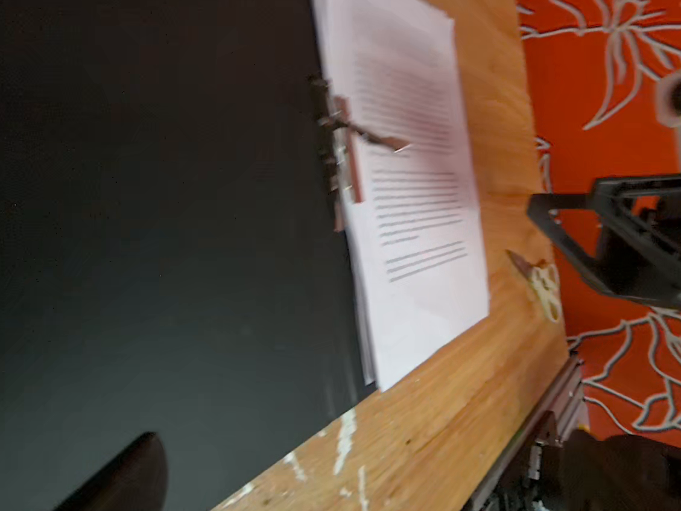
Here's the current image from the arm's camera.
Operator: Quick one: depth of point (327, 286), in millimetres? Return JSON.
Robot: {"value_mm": 258}
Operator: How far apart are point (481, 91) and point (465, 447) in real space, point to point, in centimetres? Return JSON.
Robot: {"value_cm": 38.2}
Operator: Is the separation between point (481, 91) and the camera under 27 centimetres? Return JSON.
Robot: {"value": false}
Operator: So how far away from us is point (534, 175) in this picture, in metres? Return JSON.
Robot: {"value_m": 0.627}
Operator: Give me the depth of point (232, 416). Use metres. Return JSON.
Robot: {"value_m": 0.204}
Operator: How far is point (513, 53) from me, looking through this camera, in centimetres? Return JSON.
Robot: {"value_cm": 60.8}
